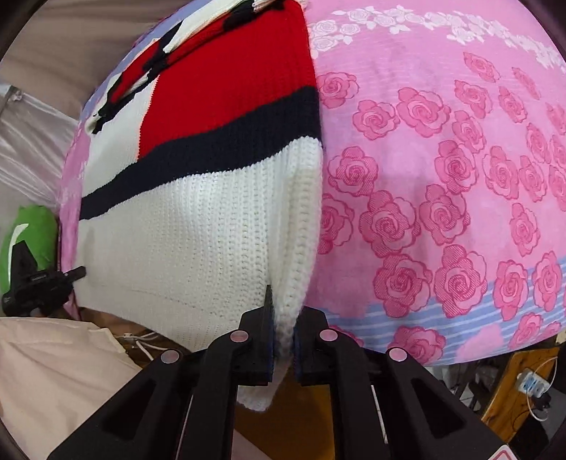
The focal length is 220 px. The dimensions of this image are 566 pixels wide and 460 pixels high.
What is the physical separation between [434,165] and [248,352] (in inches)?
5.29

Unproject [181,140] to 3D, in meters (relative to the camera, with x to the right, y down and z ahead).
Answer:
(-0.085, -0.076, 0.163)

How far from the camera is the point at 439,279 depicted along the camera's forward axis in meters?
0.096

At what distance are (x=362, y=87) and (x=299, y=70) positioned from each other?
50mm

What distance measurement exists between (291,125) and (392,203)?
2.96 inches

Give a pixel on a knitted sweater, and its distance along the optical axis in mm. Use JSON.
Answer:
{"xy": [194, 219], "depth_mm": 140}

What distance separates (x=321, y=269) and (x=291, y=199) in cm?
4.3

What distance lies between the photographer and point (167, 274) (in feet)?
0.477

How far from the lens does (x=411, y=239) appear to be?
0.351 ft

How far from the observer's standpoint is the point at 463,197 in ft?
0.315

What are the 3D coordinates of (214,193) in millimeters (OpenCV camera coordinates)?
(-45, -24, 140)

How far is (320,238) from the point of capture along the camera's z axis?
12.6 centimetres

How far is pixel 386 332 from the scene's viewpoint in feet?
0.342

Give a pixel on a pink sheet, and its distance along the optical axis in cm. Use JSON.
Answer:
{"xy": [444, 168], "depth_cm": 10.3}

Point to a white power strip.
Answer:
(531,383)

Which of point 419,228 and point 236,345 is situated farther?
point 419,228

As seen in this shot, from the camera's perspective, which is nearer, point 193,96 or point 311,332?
point 311,332

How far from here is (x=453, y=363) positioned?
8.4 cm

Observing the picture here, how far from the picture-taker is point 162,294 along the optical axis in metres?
0.145

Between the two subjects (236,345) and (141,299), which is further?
(141,299)
